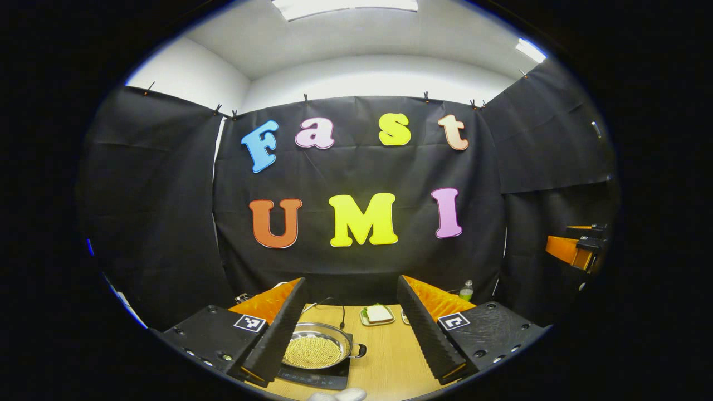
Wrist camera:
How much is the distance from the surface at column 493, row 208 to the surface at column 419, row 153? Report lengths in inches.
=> 21.5 in
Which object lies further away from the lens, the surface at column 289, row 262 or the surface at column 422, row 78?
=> the surface at column 422, row 78
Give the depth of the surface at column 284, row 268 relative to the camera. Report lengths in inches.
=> 32.4 in
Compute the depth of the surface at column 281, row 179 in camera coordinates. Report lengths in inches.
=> 34.2 in
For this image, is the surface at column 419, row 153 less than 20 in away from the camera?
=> no
